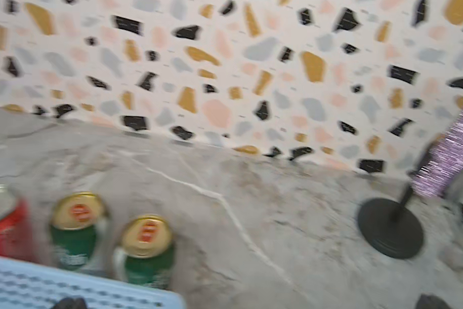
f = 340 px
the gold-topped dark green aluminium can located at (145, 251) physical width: 5.8 centimetres
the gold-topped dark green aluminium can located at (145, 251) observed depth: 34.8 centimetres
